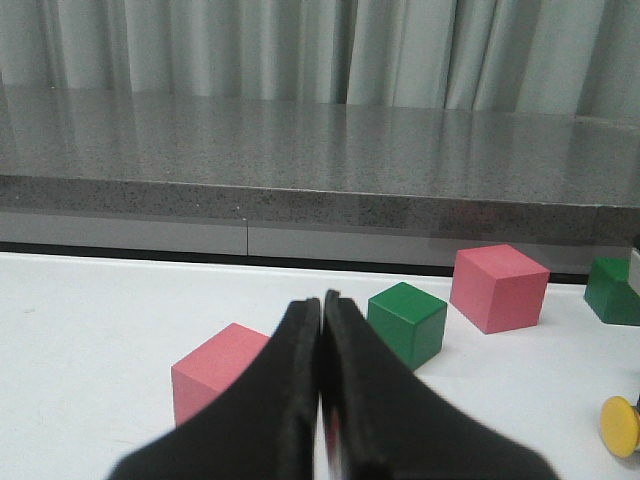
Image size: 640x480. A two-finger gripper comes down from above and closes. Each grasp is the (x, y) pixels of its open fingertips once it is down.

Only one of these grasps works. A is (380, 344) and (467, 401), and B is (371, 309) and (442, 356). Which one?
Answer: B

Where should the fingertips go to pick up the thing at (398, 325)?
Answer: [[359, 313], [455, 351]]

